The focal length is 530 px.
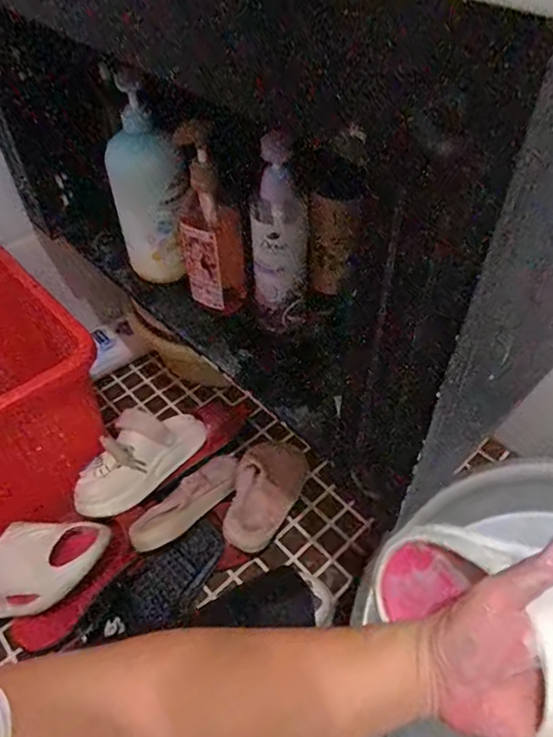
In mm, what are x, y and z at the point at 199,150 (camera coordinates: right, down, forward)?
(-81, -227, 557)

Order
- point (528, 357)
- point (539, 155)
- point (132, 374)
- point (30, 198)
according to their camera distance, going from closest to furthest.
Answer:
point (30, 198), point (539, 155), point (528, 357), point (132, 374)

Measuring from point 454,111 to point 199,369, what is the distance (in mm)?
656

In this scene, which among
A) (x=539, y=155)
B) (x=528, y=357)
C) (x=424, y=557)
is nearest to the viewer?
(x=424, y=557)

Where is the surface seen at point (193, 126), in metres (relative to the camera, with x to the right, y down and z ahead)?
(-0.082, -0.239, 0.527)

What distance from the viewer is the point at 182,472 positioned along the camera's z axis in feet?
2.869

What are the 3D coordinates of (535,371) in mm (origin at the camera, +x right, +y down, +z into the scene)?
(368, 4, 760)

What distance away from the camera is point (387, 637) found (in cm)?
32.1

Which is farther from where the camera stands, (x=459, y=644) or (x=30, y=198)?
(x=30, y=198)

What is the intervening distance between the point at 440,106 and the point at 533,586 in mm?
520

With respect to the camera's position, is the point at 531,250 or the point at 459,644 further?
the point at 531,250

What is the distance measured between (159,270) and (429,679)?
0.568 metres

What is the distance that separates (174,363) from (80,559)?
0.463 m

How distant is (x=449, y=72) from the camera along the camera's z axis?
573 millimetres

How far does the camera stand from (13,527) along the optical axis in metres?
0.730

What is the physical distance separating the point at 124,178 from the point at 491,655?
0.563 meters

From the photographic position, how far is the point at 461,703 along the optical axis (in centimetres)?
30.6

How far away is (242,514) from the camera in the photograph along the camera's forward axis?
0.808 m

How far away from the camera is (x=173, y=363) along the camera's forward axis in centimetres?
106.3

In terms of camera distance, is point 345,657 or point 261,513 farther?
point 261,513

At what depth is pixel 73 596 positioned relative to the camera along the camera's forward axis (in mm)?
689

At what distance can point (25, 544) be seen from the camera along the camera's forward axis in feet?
2.238

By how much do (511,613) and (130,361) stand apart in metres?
0.900
